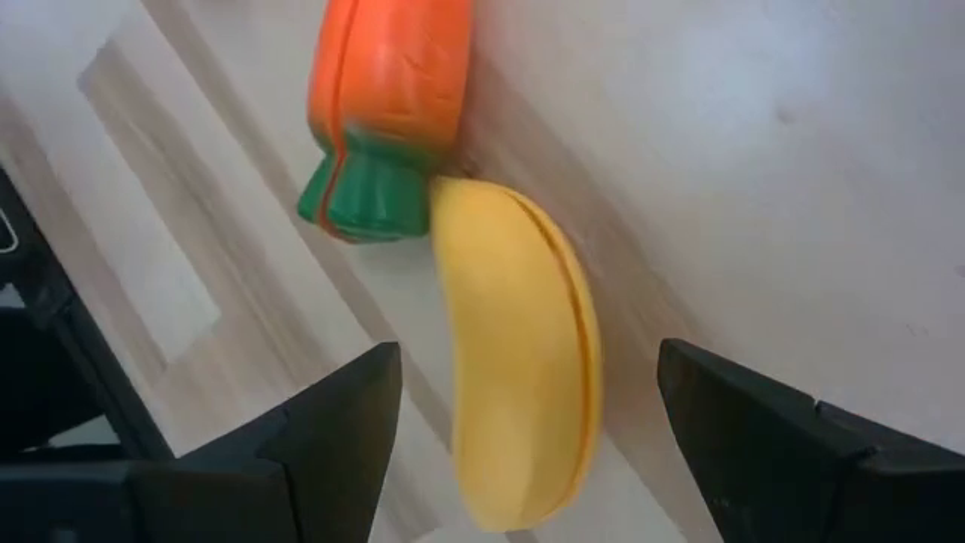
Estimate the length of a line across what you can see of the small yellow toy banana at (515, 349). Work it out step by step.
True span ≈ 3.4 cm
Edge pixels: (454, 356), (598, 342)
Span in pixels = √((598 − 454)² + (356 − 342)²) = 145 px
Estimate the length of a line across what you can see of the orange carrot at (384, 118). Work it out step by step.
True span ≈ 3.7 cm
Edge pixels: (308, 111), (459, 125)
Span in pixels = √((459 − 308)² + (125 − 111)²) = 152 px
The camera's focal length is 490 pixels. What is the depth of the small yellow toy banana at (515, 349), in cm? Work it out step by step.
Distance = focal length × true span ÷ span in pixels = 490 × 3.4 ÷ 145 = 11.5 cm
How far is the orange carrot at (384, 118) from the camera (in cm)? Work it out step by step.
Distance = focal length × true span ÷ span in pixels = 490 × 3.7 ÷ 152 = 11.9 cm
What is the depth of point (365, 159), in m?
0.115
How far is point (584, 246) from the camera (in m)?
0.135
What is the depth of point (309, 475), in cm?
6.3
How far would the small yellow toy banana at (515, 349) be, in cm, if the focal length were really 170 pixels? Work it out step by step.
Distance = focal length × true span ÷ span in pixels = 170 × 3.4 ÷ 145 = 4.0 cm
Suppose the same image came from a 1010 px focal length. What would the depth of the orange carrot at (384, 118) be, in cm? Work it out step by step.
Distance = focal length × true span ÷ span in pixels = 1010 × 3.7 ÷ 152 = 24.6 cm
